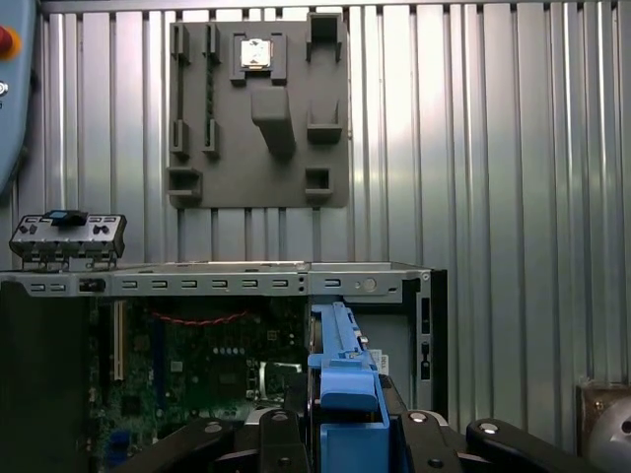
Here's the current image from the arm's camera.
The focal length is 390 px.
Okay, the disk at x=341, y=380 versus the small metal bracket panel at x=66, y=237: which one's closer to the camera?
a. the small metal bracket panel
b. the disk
b.
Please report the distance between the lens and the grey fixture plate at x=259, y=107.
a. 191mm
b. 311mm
b.
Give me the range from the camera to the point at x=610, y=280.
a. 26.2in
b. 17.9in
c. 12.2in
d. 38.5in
b.
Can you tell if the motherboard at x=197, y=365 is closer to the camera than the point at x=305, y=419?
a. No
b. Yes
a.
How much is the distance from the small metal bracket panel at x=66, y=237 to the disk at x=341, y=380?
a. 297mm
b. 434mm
a.
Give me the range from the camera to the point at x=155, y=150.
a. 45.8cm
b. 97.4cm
a.
